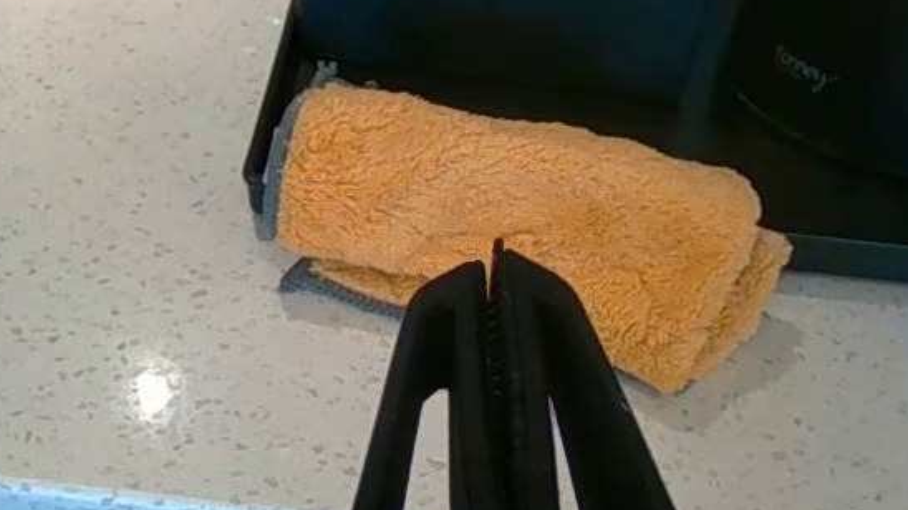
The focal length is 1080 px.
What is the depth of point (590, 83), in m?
0.44
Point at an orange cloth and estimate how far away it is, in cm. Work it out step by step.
Position in the image: (418, 179)
Edge pixels: (286, 149), (764, 302)
Span in pixels = sqrt((764 - 286)**2 + (302 - 149)**2) = 502 px
Actual span ~ 15.2 cm
Distance = focal length * actual span / span in pixels = 1080 * 15.2 / 502 = 32.7 cm
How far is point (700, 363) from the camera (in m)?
0.32
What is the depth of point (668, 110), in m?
0.44
